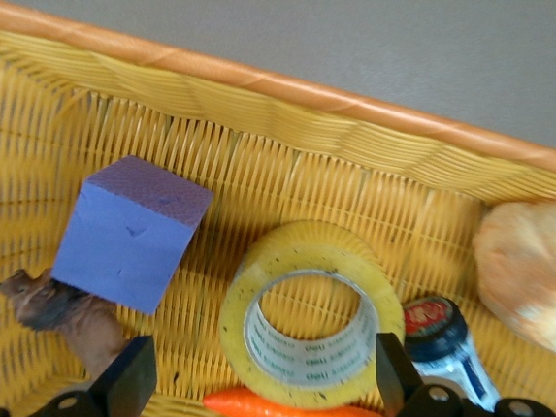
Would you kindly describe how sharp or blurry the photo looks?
The photo looks slightly soft and grainy, but the main objects are still easy to make out.

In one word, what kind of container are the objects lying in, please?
Basket

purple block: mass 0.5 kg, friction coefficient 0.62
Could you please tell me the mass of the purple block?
The purple block has a mass of 0.5 kg.

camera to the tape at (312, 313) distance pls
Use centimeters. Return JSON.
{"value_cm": 27.5}

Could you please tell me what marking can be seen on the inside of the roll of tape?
There is printed lettering on the pale inner core of the roll.

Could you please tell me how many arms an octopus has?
Eight arms

